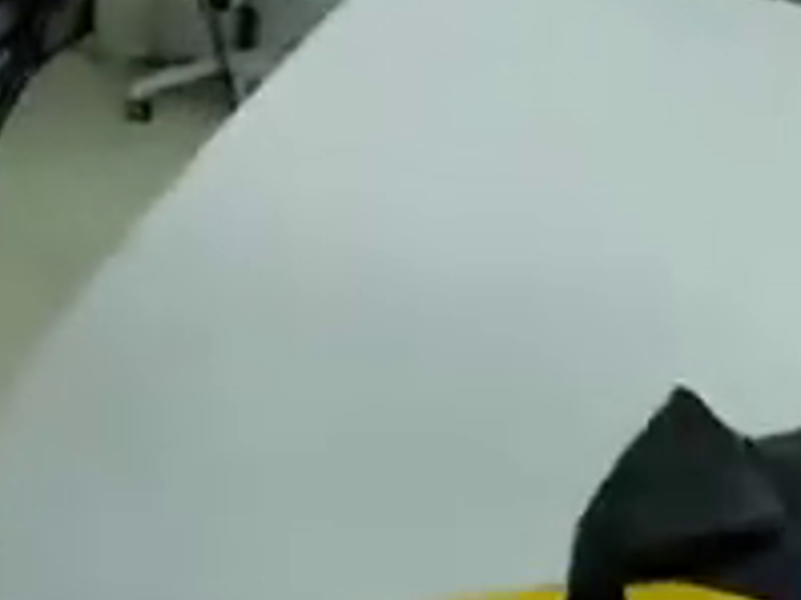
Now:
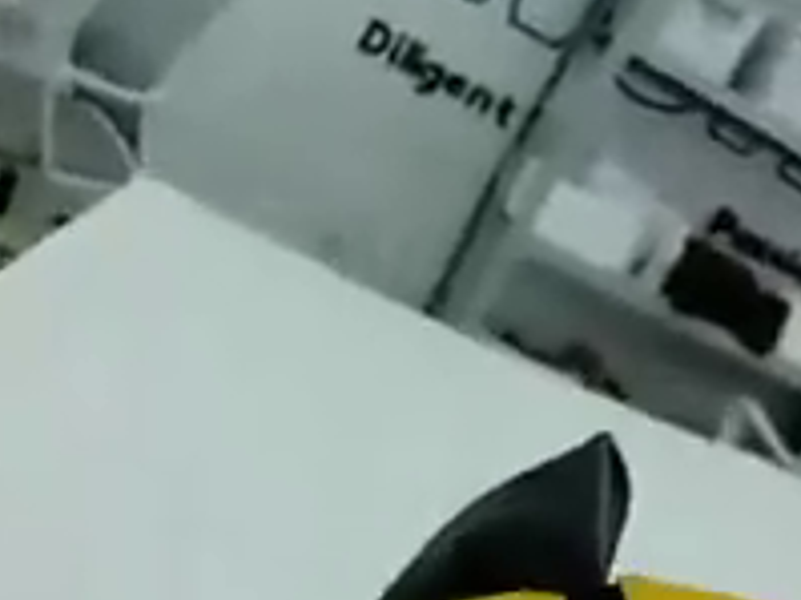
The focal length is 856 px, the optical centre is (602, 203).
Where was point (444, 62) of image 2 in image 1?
out of view
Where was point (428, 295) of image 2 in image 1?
hidden
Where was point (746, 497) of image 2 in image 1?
out of view
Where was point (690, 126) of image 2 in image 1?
out of view
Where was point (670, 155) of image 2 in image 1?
out of view
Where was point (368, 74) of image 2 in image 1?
out of view
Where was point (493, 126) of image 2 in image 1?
out of view
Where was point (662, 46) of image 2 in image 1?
out of view
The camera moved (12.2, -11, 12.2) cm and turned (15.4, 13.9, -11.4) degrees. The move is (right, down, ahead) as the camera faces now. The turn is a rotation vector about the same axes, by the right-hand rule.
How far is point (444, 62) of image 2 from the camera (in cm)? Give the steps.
In image 1: out of view, so can't triangulate
Estimated depth ≈ 254.4 cm
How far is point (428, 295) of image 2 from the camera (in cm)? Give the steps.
In image 1: hidden, so can't triangulate
Estimated depth ≈ 267.8 cm
